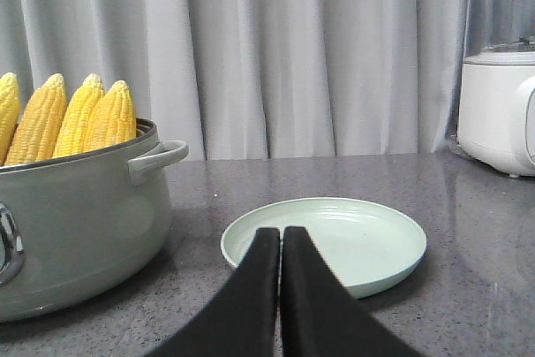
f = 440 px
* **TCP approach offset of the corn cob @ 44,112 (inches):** 14.3
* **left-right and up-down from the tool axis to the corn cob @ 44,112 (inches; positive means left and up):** [+10.0, -2.5]
